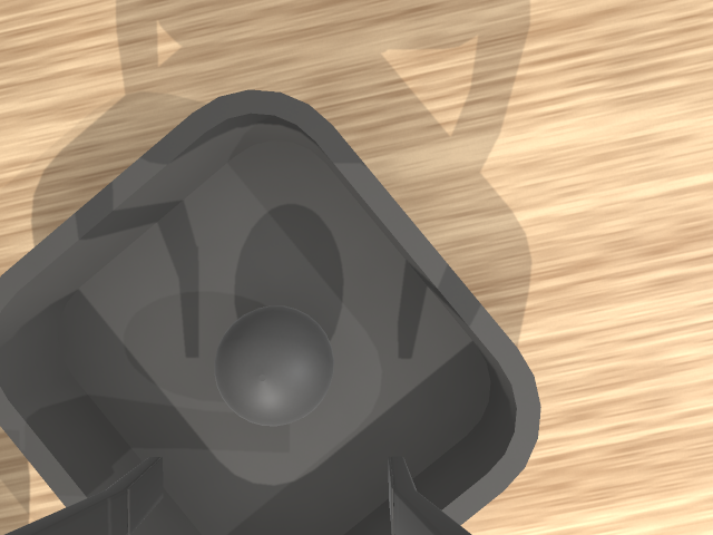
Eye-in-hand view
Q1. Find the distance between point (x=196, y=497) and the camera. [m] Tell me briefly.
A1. 0.192 m.

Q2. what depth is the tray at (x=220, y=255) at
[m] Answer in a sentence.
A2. The tray at (x=220, y=255) sits about 0.191 m away.

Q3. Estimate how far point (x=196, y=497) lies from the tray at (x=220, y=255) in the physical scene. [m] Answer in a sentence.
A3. My estimate is 0.093 m.

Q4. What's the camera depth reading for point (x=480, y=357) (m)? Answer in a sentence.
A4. It's 0.188 m away.

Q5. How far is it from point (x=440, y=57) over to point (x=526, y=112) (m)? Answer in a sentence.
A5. My estimate is 0.038 m.

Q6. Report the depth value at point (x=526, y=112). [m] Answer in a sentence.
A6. That's 0.190 m.

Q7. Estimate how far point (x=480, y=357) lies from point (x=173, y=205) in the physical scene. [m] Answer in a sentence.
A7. They're about 0.128 m apart.

